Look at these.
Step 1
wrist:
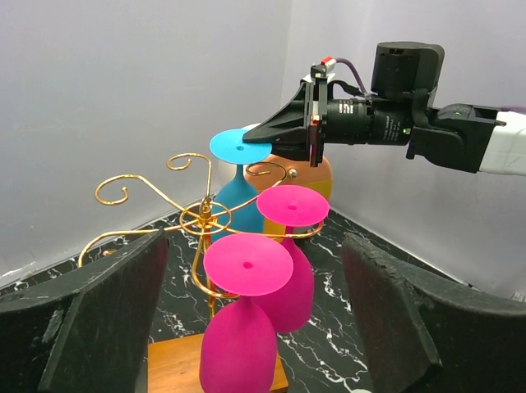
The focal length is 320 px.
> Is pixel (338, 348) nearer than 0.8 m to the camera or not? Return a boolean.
True
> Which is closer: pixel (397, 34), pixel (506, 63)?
Pixel (506, 63) is in front.
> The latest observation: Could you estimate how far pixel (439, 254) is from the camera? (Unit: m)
Maybe 0.768 m.
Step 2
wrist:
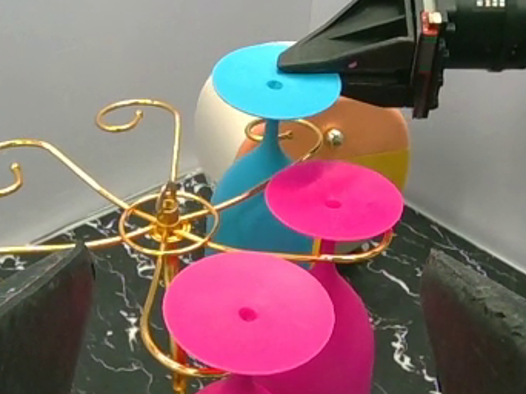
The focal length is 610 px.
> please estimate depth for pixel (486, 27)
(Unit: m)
That's 0.349 m.
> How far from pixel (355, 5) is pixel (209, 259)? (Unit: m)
About 0.189 m apart.
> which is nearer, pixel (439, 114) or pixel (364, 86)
Pixel (364, 86).
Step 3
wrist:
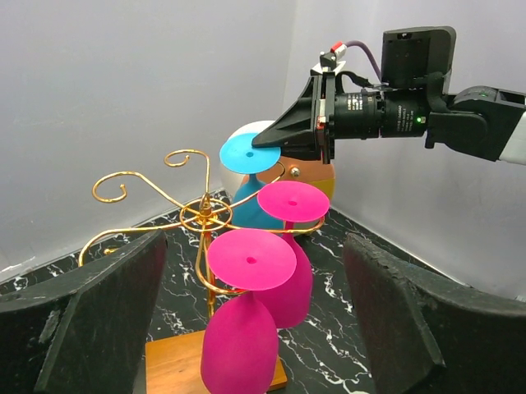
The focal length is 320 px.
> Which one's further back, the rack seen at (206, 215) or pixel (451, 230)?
Pixel (451, 230), it's more distant.
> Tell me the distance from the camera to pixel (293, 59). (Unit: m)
0.911 m, roughly.
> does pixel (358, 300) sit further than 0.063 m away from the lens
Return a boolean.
True
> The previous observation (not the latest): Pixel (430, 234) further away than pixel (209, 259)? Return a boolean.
True
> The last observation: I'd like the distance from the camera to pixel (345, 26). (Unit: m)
Maybe 0.745 m.
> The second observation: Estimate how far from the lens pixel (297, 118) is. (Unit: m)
Pixel (297, 118) sits about 0.329 m away.
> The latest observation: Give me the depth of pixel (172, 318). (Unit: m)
Close to 0.597 m.
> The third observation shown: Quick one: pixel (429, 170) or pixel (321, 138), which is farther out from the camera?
Pixel (429, 170), by depth.
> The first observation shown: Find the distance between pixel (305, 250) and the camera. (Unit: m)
0.776 m.
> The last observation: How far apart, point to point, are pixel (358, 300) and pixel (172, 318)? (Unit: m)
Around 0.542 m, point to point.
